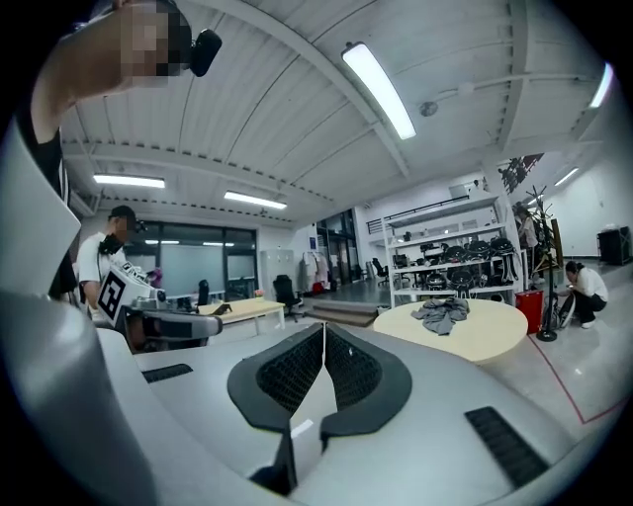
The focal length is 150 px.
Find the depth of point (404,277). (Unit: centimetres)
617.0 centimetres
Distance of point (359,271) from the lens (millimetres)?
7914 millimetres
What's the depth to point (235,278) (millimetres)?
3890 millimetres
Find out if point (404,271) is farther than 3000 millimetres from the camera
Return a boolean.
false
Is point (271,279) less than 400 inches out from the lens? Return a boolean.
true
